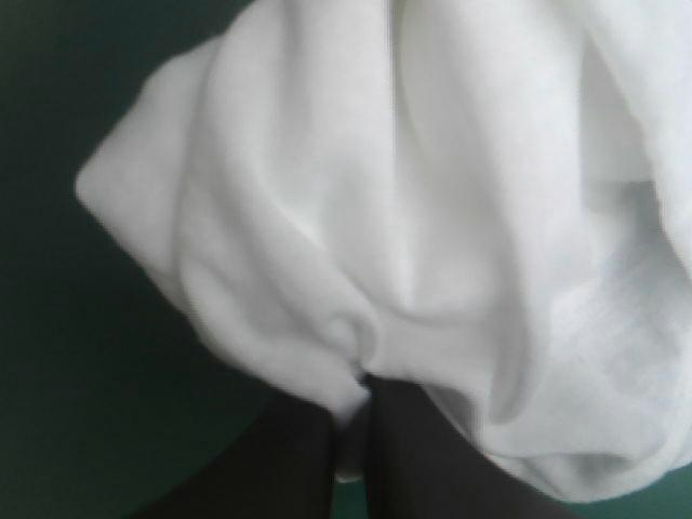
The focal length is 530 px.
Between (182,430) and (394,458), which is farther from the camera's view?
(182,430)

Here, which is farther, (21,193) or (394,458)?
(21,193)

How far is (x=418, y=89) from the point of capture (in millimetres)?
80

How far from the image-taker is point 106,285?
106mm

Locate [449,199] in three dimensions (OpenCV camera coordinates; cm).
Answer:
(1.7, -0.6, 8.5)

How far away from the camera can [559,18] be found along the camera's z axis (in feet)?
0.255

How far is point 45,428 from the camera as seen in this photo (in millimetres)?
115

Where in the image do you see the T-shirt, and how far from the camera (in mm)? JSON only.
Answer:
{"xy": [433, 216], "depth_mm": 87}

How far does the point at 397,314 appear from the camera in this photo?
8.9 centimetres

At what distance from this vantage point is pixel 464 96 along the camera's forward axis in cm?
7.8

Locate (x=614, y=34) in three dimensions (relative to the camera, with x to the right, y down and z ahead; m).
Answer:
(0.039, -0.029, 0.077)

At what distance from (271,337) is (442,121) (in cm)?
4.5

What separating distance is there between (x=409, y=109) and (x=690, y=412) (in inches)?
3.17

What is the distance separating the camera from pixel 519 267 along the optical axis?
85 millimetres

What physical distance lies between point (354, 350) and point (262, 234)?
26mm

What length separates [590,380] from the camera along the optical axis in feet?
0.327

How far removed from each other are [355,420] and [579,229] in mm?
51
